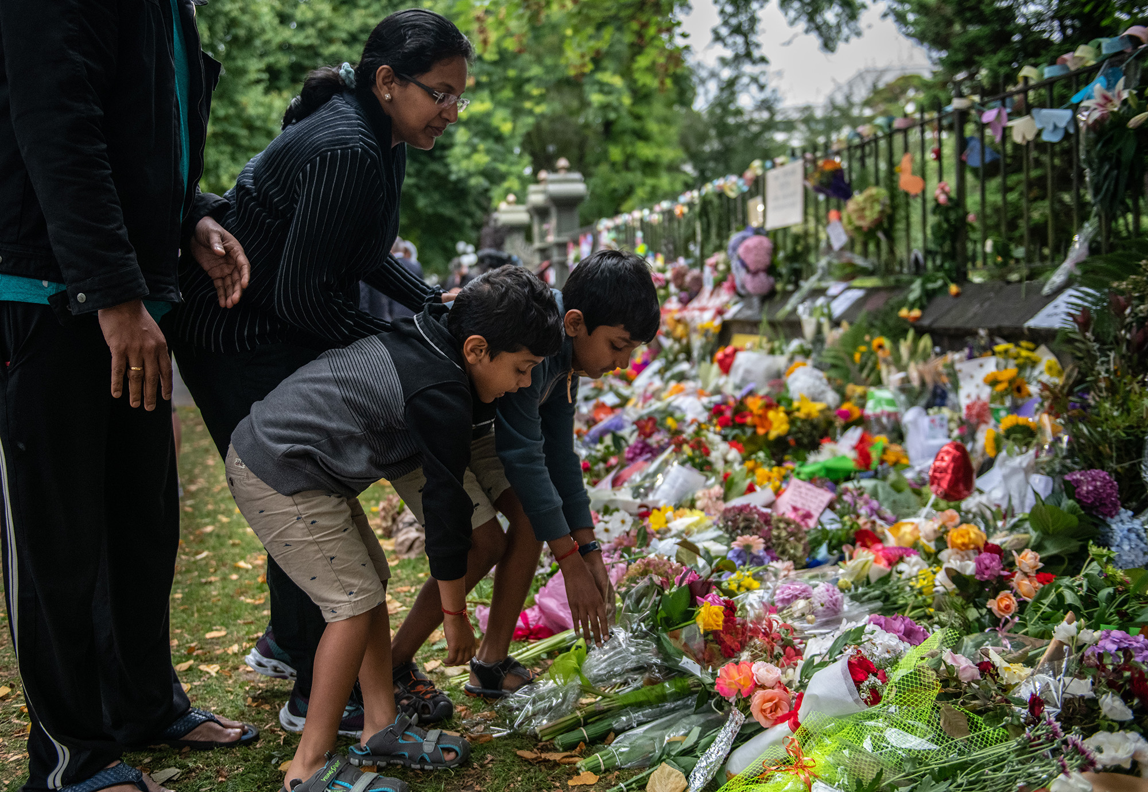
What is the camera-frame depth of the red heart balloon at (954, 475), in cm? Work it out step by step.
Edges: (952, 441), (952, 501)
Real size across the view ≈ 19.3 cm
Size in pixels = 501 - 441 = 60 px
Focal length ≈ 810 px
Depth = focal length × real size / size in pixels = 810 × 19.3 / 60 = 260.6 cm
